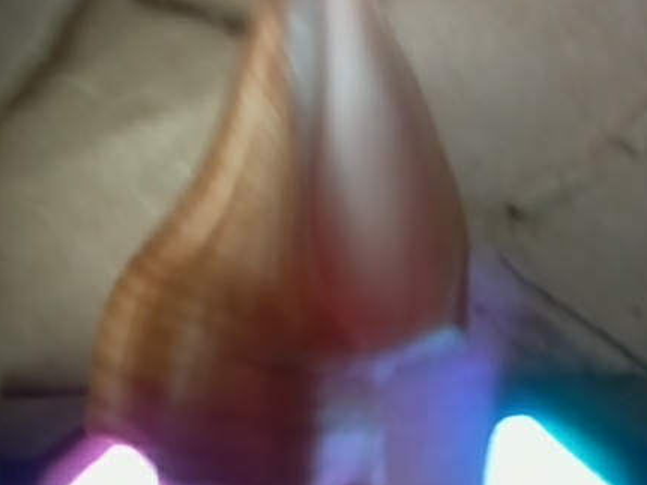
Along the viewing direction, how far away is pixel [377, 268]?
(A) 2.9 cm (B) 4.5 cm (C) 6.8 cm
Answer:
(C) 6.8 cm
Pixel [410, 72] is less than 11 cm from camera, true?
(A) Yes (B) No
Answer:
(A) Yes
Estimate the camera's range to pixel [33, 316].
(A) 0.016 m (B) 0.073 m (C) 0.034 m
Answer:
(B) 0.073 m
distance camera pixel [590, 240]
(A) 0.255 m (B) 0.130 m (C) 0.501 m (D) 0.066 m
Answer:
(D) 0.066 m
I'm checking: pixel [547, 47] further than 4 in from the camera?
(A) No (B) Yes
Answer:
(A) No
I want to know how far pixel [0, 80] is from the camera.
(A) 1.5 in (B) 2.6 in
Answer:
(B) 2.6 in
